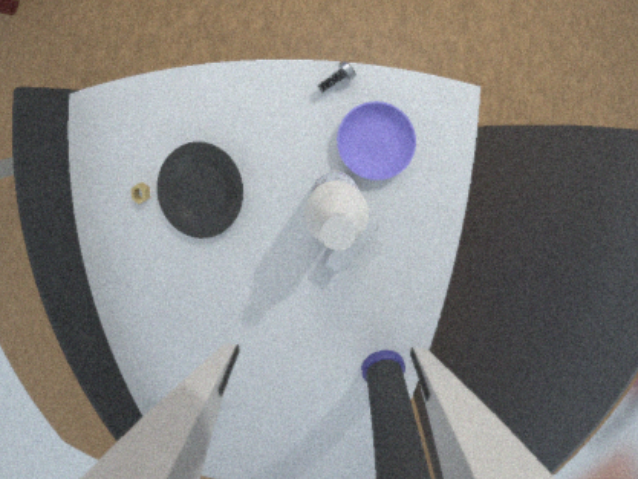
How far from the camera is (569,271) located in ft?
1.447

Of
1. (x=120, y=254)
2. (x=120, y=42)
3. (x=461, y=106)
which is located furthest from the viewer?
(x=120, y=42)

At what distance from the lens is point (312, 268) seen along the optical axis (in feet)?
1.565

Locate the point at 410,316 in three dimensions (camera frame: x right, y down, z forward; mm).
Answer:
(169, 141, 501)

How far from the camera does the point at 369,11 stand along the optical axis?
1.016 m

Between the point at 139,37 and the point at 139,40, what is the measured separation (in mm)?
20

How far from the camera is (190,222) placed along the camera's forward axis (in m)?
0.447

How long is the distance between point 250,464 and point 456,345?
84.4 centimetres

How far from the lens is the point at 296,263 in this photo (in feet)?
1.560

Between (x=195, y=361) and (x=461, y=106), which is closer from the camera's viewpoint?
(x=461, y=106)

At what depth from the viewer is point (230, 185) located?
427 millimetres

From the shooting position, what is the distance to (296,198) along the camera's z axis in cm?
44.0

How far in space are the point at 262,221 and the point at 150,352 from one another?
0.442 meters

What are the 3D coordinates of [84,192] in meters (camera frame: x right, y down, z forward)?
(-0.474, -0.100, 0.445)

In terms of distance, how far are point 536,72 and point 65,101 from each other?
1866 mm

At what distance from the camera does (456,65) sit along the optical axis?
3.521 ft

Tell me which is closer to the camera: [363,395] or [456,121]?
[456,121]
